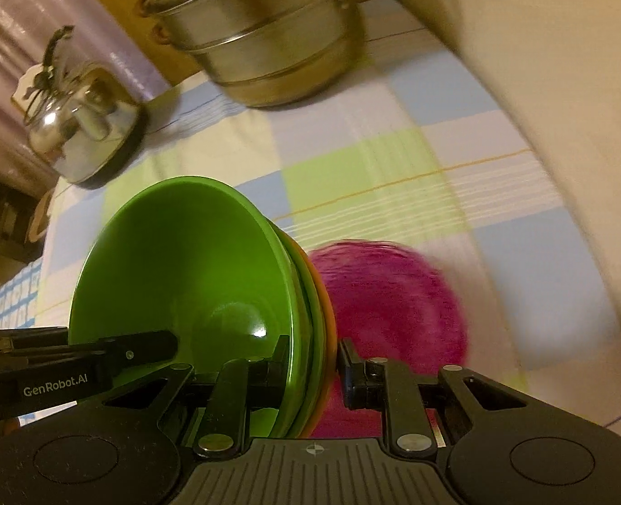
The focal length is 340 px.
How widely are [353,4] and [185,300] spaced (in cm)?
41.3

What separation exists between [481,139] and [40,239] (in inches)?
86.79

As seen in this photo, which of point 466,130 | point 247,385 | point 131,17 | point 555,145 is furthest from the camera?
point 131,17

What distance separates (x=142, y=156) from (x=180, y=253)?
0.48 m

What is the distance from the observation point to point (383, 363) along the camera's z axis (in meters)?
0.10

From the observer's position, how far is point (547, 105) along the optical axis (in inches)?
10.36

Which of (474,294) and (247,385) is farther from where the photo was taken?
(474,294)

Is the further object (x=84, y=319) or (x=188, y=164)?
(x=188, y=164)

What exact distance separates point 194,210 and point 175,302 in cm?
6.0

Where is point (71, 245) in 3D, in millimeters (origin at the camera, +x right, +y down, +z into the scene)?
(-463, -17, 537)

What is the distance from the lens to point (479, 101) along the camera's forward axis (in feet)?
1.20

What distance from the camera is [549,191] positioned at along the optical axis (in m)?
0.30

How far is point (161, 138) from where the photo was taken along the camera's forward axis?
1.823 feet

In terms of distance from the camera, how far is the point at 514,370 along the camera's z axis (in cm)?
24.9

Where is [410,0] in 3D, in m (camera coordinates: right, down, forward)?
(0.179, -0.464, 0.473)

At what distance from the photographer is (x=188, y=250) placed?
0.572ft

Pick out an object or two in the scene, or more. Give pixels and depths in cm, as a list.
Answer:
- steel steamer pot (266,36): 33.8 cm

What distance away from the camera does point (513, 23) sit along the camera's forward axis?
0.25m
